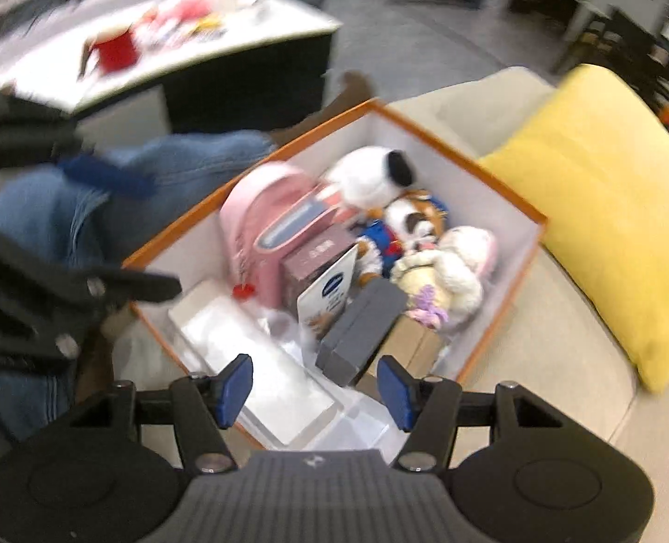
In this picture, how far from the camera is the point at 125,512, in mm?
Around 38 millimetres.
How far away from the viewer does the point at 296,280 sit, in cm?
Around 26.9 centimetres.
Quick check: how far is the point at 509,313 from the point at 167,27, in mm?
Around 890 millimetres.
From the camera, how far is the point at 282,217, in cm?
Around 29.1 centimetres.
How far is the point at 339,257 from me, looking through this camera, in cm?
Around 27.8 centimetres.
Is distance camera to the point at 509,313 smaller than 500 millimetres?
Yes.
